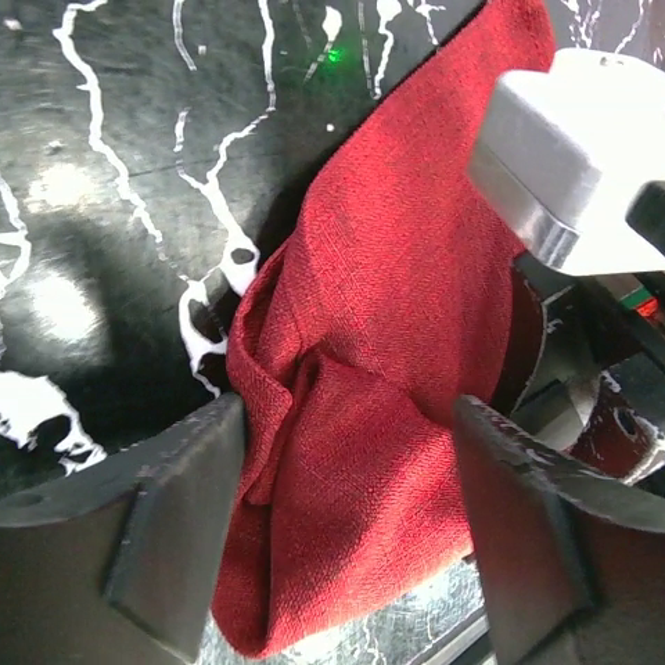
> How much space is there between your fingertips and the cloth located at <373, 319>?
2.9 centimeters
